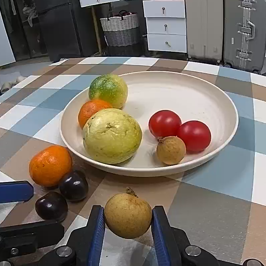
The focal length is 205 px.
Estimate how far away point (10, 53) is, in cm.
229.2
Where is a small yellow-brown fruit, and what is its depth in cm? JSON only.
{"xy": [128, 216], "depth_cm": 10.8}
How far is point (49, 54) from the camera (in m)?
2.00
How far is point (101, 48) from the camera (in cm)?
188.0
